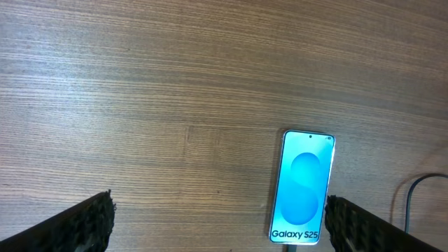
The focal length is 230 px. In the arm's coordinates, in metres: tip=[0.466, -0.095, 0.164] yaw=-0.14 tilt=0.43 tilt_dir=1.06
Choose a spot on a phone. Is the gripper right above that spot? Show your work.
Phone: at (309, 146)
Going straight down, the gripper lands at: (198, 146)
Offset right in the image ≈ 0.137 m
Offset up in the image ≈ -0.001 m
Image right, in the arm's axes = (cos(yaw), sin(yaw)) = (cos(-0.14), sin(-0.14)) = (0.990, -0.140)
Image up, in the arm's axes = (-sin(yaw), cos(yaw)) = (0.140, 0.990)
Move = offset right * image right + offset up * image up = 0.137 * (0.990, -0.140) + (-0.001) * (0.140, 0.990) = (0.135, -0.020) m
Target = tip + move = (0.466, -0.095) + (0.135, -0.020) = (0.601, -0.115) m
Distance to move = sqrt(0.135^2 + (-0.020)^2) = 0.136 m
Lined up (within 0.02 m)? 0.136 >= 0.02, so no
